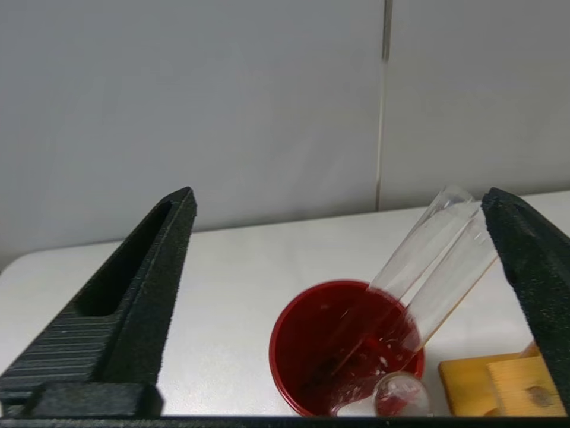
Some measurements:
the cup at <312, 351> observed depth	0.239 m
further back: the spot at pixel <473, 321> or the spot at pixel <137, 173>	the spot at pixel <137, 173>
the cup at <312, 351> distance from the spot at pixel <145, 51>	0.228 m
